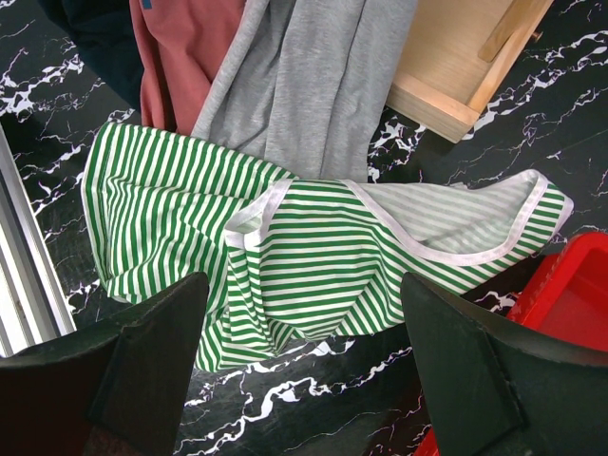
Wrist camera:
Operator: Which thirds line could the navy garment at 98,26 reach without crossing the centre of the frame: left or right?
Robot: Left
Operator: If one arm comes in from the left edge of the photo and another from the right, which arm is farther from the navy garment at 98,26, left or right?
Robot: Right
